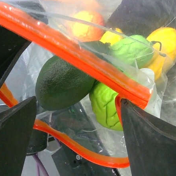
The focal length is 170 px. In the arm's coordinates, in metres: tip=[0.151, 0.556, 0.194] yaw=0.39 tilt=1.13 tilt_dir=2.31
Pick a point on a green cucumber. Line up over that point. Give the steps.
Green cucumber: pixel (62, 82)
Spot straight below the gripper: (142, 102)
Error right in the picture ≈ -0.025 m
Error up in the picture ≈ 0.019 m
Picture right, in the arm's axes = (cos(yaw), sin(yaw)) = (cos(0.39), sin(0.39)) = (0.925, 0.380)
Picture up, in the arm's axes = (-sin(yaw), cos(yaw)) = (-0.380, 0.925)
Move = error right × picture right + error up × picture up = -0.025 × (0.925, 0.380) + 0.019 × (-0.380, 0.925) = (-0.030, 0.008) m
Goal = tip + move = (0.151, 0.556) + (-0.030, 0.008) = (0.121, 0.564) m
Distance to move = √((-0.030)² + 0.008²) = 0.031 m
Lined up before the move (within 0.02 m)? 0.031 ≥ 0.02, so no
